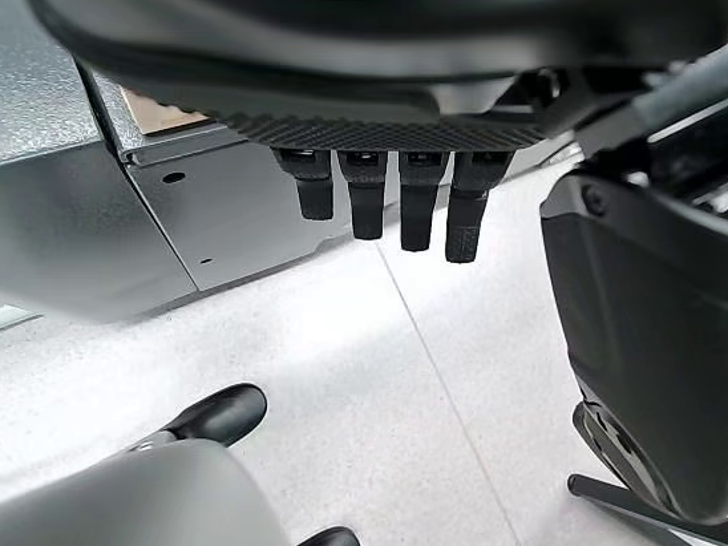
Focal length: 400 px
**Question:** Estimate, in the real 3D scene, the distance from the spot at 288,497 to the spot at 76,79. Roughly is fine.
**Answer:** 54 centimeters

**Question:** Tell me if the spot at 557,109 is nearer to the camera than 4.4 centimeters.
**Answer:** No

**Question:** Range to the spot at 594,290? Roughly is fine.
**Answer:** 7 centimeters

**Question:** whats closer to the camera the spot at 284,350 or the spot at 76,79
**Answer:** The spot at 76,79

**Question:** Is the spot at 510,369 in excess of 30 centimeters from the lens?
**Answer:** Yes

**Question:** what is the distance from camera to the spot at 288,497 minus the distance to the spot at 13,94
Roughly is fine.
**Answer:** 40 centimeters

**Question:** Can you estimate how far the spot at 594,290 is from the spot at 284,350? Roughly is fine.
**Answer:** 56 centimeters

